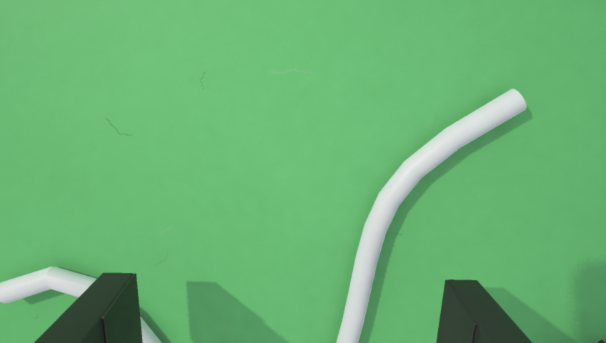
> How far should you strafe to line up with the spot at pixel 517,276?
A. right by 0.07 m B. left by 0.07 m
A. right by 0.07 m
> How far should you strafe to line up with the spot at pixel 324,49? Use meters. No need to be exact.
Right by 0.01 m.
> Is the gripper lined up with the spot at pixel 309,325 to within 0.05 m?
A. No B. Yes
B. Yes
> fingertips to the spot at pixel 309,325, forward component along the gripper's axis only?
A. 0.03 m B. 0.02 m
B. 0.02 m
